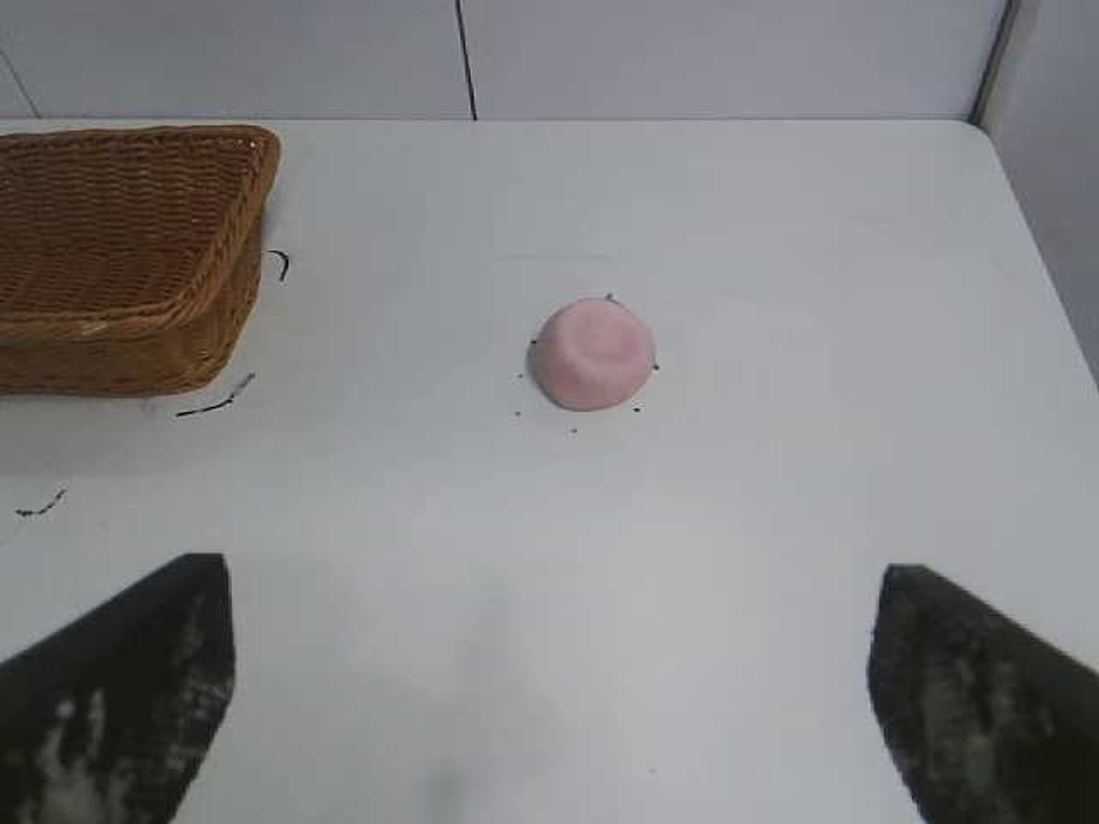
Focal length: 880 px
Does the peach measure wider than 200 mm across? Yes or no?
no

What is the distance between the peach at pixel (593, 356) and the basket at pixel (122, 249), measured point to point?
Just about 344 mm.

How far away does the peach sit from the point where this was shot?
The depth is 466 mm.

